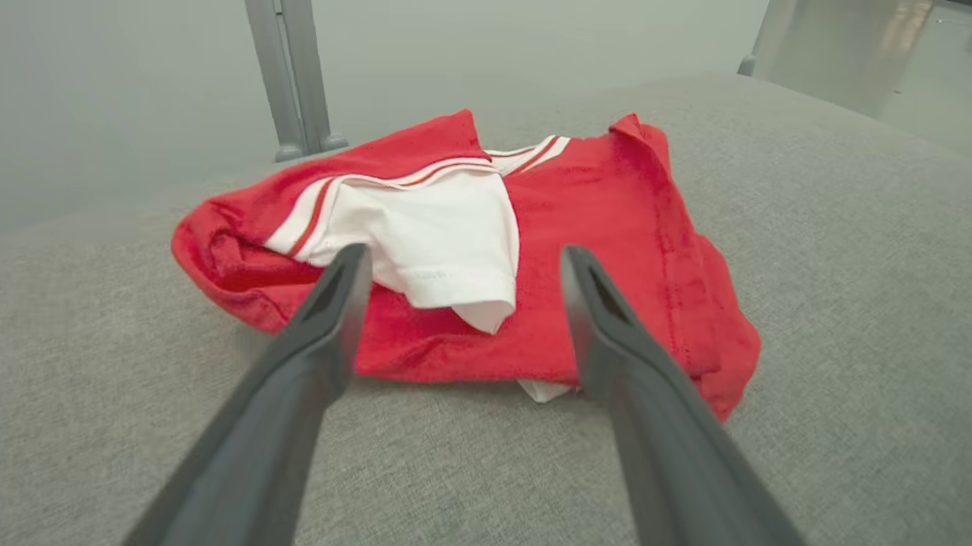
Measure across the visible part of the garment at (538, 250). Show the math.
Real span ~ 23.4 cm
Edge pixels: (195, 210), (727, 273)
Span in the image = sqrt((727 - 195)**2 + (273 - 210)**2) = 536 px
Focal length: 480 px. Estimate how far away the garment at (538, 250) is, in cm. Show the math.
Distance from the camera = focal length * real span / span in the image = 480 * 23.4 / 536 = 21.0 cm
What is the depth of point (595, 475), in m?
0.184
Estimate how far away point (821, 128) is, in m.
0.451
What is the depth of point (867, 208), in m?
0.337
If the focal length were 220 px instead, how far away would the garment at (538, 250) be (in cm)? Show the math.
Distance from the camera = focal length * real span / span in the image = 220 * 23.4 / 536 = 9.6 cm
